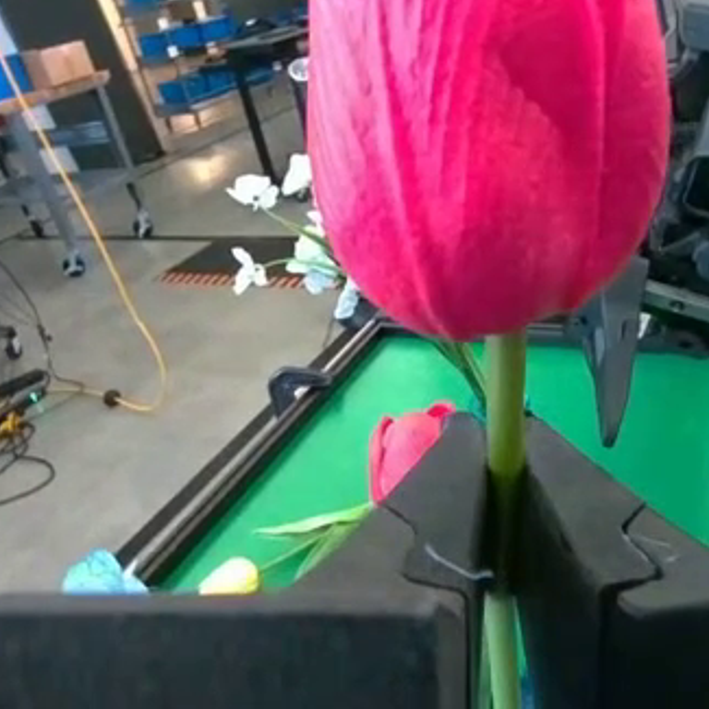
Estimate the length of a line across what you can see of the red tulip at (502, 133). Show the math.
Physical size: about 4.2 cm
Edge pixels: (306, 133), (668, 133)
Size in pixels = 668 - 306 = 362 px
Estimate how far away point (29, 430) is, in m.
2.634
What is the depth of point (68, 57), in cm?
374.7
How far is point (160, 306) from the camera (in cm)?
346.3
